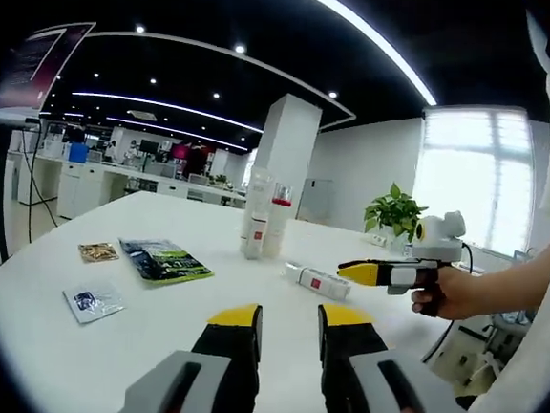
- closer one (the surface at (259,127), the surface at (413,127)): surface at (413,127)
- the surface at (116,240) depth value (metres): 0.26
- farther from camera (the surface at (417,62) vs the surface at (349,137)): surface at (349,137)
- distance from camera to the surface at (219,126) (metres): 5.20
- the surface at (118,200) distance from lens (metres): 0.53
